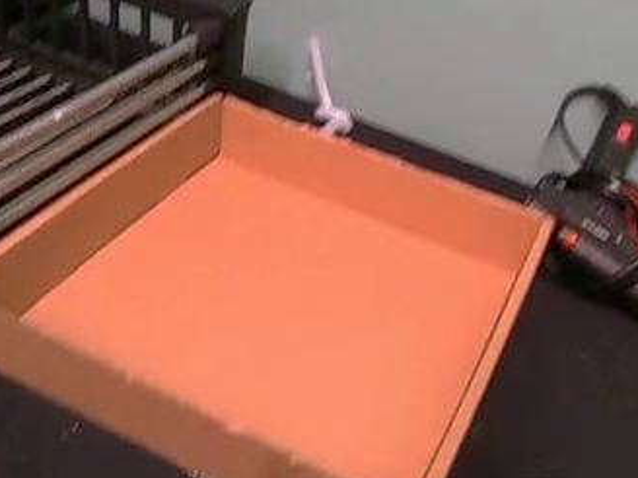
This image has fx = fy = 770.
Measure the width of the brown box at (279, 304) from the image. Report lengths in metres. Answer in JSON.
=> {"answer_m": 0.200}
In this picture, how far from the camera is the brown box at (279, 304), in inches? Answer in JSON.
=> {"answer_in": 14.3}
